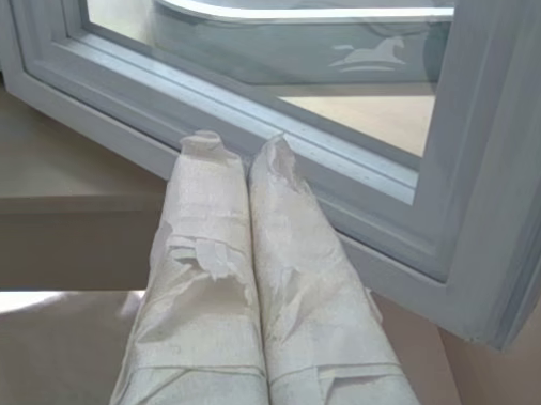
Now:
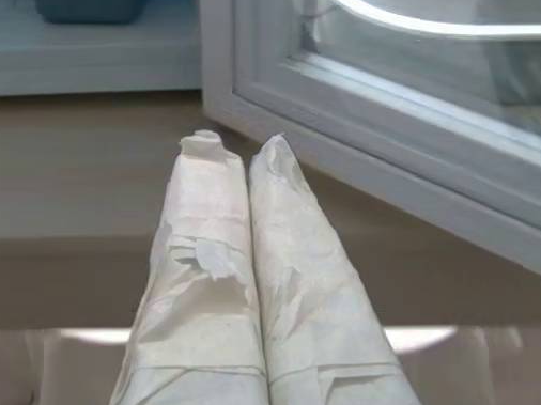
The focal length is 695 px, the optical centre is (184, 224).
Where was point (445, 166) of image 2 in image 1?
[178, 132]
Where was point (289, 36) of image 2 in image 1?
[64, 22]
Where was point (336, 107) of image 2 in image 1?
[103, 82]
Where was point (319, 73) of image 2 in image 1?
[90, 52]
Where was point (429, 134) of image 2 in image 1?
[166, 104]
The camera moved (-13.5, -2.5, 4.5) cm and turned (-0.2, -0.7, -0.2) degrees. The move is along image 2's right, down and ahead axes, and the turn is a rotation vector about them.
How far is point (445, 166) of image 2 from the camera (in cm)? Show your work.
Match in image 1: (178, 132)
Lens distortion: small
Corrected for the turn = (178, 132) rotated by (0.2, 0.7, 0.2) degrees = (187, 130)
Disparity in x = 187 - 445 = -258 px
Pixels from centre = 187 - 184 = 3 px
Depth = (focal length * move right - pixels from centre * move ahead) / disparity = (695 * (-13.5) - 3 * 4.5) / (-258) = (-9382.5 - 13.5) / (-258) = -9396 / (-258) = 36.4 cm
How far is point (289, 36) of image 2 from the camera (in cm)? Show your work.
Match in image 1: (64, 22)
Lens distortion: small
Corrected for the turn = (64, 22) rotated by (0.2, 0.7, 0.2) degrees = (73, 19)
Disparity in x = 73 - 289 = -216 px
Pixels from centre = 73 - 184 = -111 px
Depth = (focal length * move right - pixels from centre * move ahead) / disparity = (695 * (-13.5) - (-111) * 4.5) / (-216) = (-9382.5 - (-499.5)) / (-216) = -8883 / (-216) = 41.1 cm
